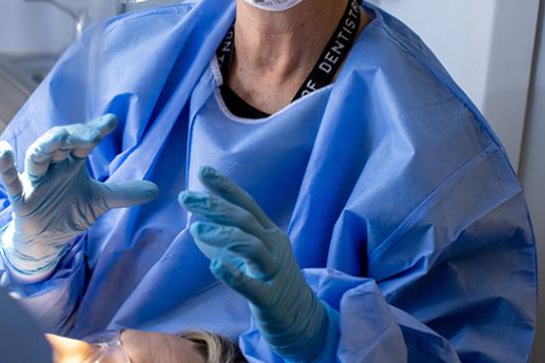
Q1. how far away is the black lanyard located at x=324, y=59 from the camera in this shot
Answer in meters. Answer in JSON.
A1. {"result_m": 1.66}

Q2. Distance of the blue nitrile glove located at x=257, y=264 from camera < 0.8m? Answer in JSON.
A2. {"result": false}

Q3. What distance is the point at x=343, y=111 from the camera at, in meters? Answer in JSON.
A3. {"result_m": 1.59}

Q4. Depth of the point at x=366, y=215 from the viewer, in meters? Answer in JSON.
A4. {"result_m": 1.51}

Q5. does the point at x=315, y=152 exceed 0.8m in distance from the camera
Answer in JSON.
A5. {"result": true}

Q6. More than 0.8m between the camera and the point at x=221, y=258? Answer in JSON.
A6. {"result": true}

